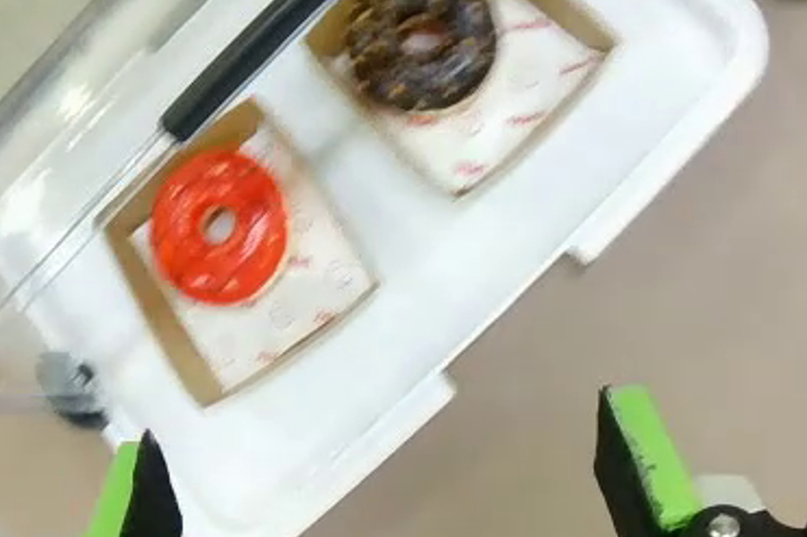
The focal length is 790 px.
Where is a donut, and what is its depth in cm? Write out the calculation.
Location: (218, 227)
Edges: (219, 151), (219, 303)
Size in the image = 303 − 151 = 152 px
Actual size ≈ 9.1 cm
Depth = focal length × actual size / size in the image = 790 × 9.1 / 152 = 47.3 cm
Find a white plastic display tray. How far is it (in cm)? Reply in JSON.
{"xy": [262, 461], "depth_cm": 45.6}
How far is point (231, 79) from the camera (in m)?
0.295
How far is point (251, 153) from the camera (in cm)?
47.9
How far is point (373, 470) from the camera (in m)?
0.423
